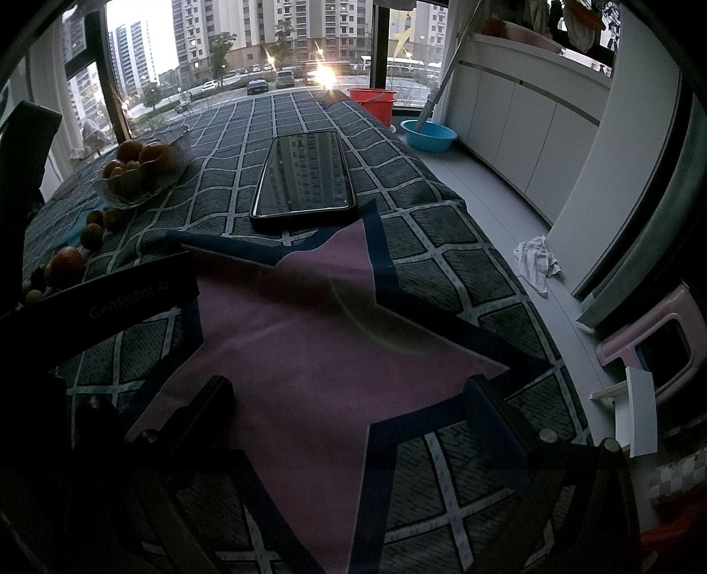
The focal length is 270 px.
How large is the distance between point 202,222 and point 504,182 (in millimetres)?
1673

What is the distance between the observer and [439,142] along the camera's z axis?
54.93 inches

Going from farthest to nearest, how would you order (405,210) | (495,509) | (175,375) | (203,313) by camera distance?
(405,210) → (203,313) → (175,375) → (495,509)

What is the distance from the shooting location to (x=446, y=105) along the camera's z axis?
1.409 m

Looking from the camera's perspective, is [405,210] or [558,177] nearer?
[405,210]

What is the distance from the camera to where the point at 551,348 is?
0.113 metres

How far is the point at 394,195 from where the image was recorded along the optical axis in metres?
0.200

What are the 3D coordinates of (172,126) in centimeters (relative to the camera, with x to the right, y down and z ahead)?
(-36.4, -36.5, 39.2)

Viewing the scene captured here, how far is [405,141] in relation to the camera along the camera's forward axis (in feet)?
4.901

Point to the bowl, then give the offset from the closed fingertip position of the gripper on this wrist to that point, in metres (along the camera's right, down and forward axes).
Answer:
[142,177], offset (-0.196, -0.155, 0.054)

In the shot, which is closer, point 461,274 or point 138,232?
point 461,274

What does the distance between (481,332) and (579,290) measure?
44.65 inches

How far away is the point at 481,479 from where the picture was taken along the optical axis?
85 mm

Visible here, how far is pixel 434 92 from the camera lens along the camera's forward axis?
4.130ft

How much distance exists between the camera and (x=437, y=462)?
0.303 ft

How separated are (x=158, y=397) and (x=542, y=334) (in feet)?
0.666

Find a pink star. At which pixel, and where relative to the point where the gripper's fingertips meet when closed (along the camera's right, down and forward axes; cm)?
(318,336), offset (-1.4, -2.0, -0.3)

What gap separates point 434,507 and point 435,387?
0.053 metres

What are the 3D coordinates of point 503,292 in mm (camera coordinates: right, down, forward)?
(87, -5, 134)
